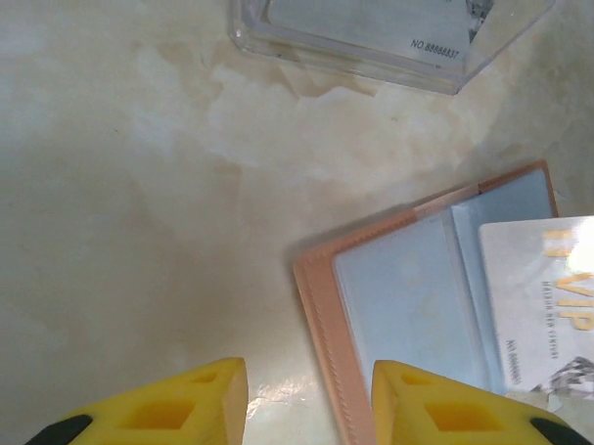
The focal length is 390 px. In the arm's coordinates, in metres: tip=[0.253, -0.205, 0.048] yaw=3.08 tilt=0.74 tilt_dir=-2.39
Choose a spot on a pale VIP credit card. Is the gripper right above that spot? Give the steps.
Pale VIP credit card: at (427, 31)
Where the gripper would land: (251, 349)
Error right in the image ≈ 0.059 m
Error up in the image ≈ 0.114 m
Image right, in the arm's axes = (cos(yaw), sin(yaw)) = (cos(3.08), sin(3.08)) = (-0.998, 0.062)
Image up, in the arm's axes = (-sin(yaw), cos(yaw)) = (-0.062, -0.998)
Move = error right × image right + error up × image up = 0.059 × (-0.998, 0.062) + 0.114 × (-0.062, -0.998) = (-0.066, -0.110) m
Target = tip + move = (0.253, -0.205) + (-0.066, -0.110) = (0.187, -0.315) m
Length of the move = √((-0.066)² + (-0.110)²) = 0.128 m
Lined up (within 0.02 m)? 0.128 ≥ 0.02, so no
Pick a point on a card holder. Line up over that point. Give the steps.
Card holder: at (394, 290)
Where the gripper would land: (251, 349)
Error right in the image ≈ 0.056 m
Error up in the image ≈ 0.017 m
Image right, in the arm's axes = (cos(yaw), sin(yaw)) = (cos(3.08), sin(3.08)) = (-0.998, 0.062)
Image up, in the arm's axes = (-sin(yaw), cos(yaw)) = (-0.062, -0.998)
Move = error right × image right + error up × image up = 0.056 × (-0.998, 0.062) + 0.017 × (-0.062, -0.998) = (-0.057, -0.013) m
Target = tip + move = (0.253, -0.205) + (-0.057, -0.013) = (0.196, -0.218) m
Length of the move = √((-0.057)² + (-0.013)²) = 0.058 m
Lined up before moving (within 0.02 m)? 0.058 ≥ 0.02, so no
